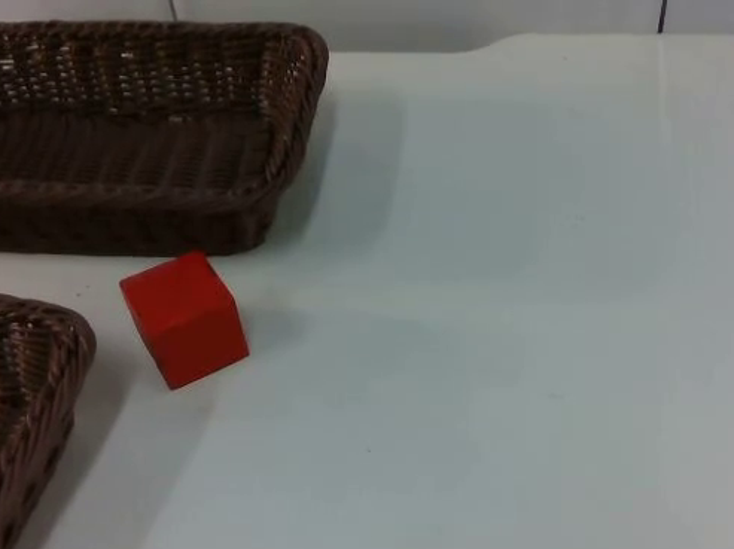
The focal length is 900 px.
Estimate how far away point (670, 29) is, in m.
0.715
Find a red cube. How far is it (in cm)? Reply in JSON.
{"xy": [183, 311], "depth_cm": 48.6}
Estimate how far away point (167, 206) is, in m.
0.521
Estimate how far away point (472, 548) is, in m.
0.435
